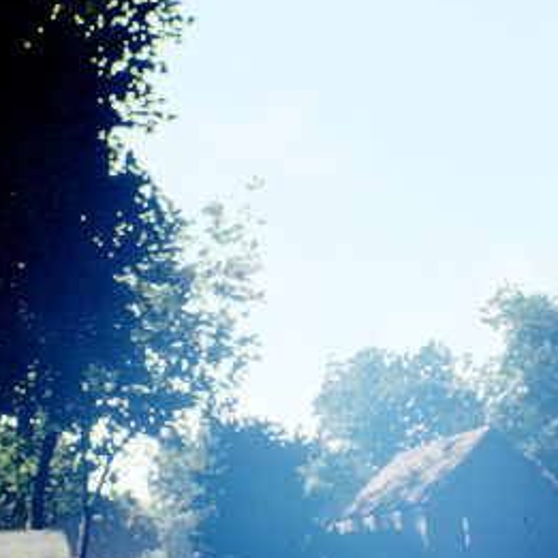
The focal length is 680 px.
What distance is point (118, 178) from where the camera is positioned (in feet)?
78.8

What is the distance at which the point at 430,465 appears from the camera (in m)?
41.4

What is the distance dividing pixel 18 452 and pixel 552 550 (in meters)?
31.4

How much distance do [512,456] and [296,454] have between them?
27.2 m

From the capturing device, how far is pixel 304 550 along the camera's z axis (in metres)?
17.0

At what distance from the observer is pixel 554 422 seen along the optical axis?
240 feet

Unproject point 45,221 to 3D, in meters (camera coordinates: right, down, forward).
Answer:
(-6.41, -1.54, 20.79)

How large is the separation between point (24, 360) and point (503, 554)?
2770cm

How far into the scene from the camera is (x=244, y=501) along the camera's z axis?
16.1m

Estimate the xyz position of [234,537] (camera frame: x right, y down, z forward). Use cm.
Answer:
(-106, 641, 1681)

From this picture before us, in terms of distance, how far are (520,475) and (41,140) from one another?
35.3 m

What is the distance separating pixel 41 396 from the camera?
928 inches

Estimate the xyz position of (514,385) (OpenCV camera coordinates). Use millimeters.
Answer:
(25450, 11619, 70487)

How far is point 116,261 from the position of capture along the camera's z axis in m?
24.0

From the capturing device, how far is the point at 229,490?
17950 mm

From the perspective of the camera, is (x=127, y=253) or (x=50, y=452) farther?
(x=50, y=452)

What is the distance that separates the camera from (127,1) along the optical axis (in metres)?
18.1

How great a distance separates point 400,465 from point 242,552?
31.4 meters

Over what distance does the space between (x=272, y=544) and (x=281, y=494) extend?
4.23 ft
